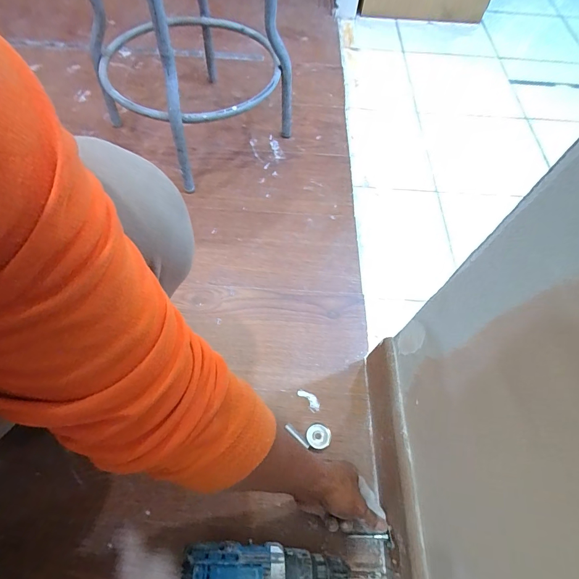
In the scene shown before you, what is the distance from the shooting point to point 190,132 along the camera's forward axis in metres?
0.876

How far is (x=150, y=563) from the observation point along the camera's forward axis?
42.9 centimetres

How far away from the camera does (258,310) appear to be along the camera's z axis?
64.6 cm

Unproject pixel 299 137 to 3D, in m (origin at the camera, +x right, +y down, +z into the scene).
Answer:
(0.022, -0.374, 0.900)

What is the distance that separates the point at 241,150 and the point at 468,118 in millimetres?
764

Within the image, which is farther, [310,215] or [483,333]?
[310,215]

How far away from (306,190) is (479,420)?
60.9 centimetres

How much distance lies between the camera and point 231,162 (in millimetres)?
832

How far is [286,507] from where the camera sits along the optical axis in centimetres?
48.1

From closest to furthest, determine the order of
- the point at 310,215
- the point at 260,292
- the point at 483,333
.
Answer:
1. the point at 483,333
2. the point at 260,292
3. the point at 310,215

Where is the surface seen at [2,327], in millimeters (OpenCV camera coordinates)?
(-124, 16, 142)

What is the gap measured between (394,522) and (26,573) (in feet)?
1.605

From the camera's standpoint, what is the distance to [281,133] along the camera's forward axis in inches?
35.64

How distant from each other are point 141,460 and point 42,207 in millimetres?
173

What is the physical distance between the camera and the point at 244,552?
367 millimetres

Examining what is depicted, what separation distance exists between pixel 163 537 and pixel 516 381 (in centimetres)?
47.3

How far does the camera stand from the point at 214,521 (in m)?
0.465

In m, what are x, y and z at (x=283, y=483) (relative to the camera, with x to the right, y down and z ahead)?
(-0.008, 0.230, 0.396)

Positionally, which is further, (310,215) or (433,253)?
(433,253)

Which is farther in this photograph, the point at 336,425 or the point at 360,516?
the point at 336,425

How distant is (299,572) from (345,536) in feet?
0.421

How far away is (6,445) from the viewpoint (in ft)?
1.554

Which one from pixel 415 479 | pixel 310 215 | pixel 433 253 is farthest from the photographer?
pixel 433 253
